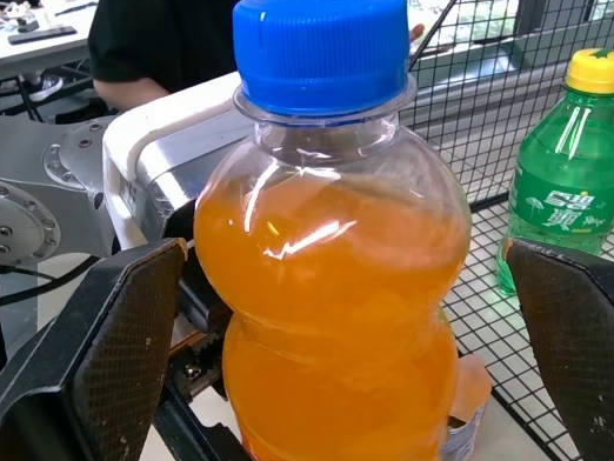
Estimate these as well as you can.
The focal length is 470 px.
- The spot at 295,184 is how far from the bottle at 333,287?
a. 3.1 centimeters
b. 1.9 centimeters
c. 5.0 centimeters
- b
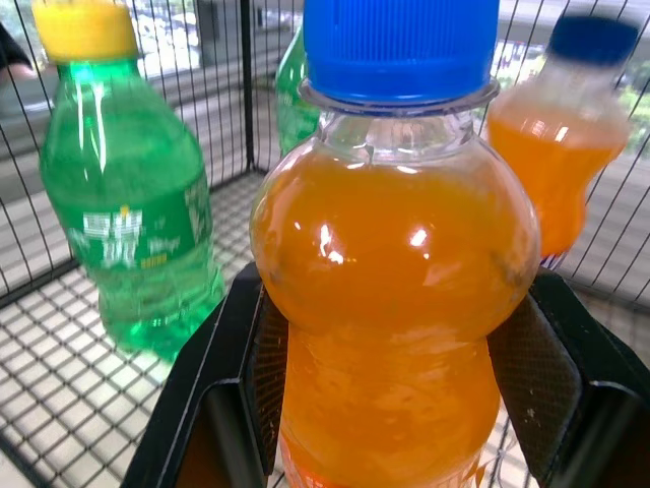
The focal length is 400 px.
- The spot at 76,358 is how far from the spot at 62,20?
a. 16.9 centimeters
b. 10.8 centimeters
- a
